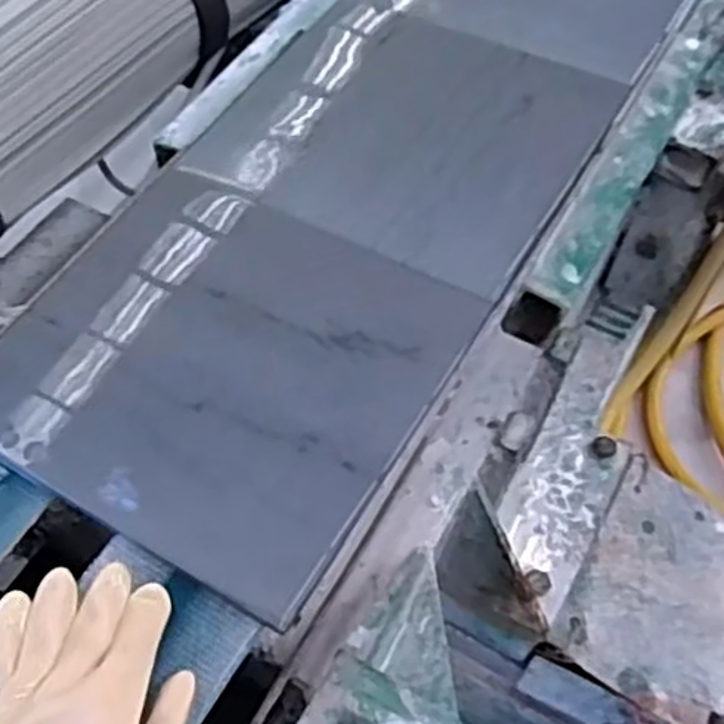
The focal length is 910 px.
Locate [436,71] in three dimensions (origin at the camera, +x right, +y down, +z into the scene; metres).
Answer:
(0.063, -0.264, 0.863)

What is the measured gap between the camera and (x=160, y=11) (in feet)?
3.229

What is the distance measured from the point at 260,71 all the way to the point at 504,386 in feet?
1.189

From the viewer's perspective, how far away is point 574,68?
869 mm

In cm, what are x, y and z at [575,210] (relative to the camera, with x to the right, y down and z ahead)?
(16.4, -12.0, 76.7)

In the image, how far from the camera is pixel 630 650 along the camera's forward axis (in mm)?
951

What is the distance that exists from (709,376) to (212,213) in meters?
1.095

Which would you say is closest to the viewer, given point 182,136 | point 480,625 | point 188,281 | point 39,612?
point 39,612

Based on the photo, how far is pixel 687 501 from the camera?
1055 mm

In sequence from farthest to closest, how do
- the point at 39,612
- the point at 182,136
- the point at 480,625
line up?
the point at 480,625, the point at 182,136, the point at 39,612

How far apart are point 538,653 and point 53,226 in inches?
31.03

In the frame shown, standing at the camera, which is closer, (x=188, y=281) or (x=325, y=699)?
(x=325, y=699)

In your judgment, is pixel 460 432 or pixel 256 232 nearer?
pixel 256 232

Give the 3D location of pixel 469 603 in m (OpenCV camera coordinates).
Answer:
(0.102, 0.241, 0.932)

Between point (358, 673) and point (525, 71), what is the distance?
56.1 centimetres

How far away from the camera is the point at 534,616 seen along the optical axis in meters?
0.910

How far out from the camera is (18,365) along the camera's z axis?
63.5cm

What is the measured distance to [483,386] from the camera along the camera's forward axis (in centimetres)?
84.3

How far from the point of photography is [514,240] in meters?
0.746

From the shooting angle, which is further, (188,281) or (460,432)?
(460,432)

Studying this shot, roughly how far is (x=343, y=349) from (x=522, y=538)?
395mm

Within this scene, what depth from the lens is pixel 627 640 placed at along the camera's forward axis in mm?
955

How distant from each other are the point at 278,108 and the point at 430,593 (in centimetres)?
42.9
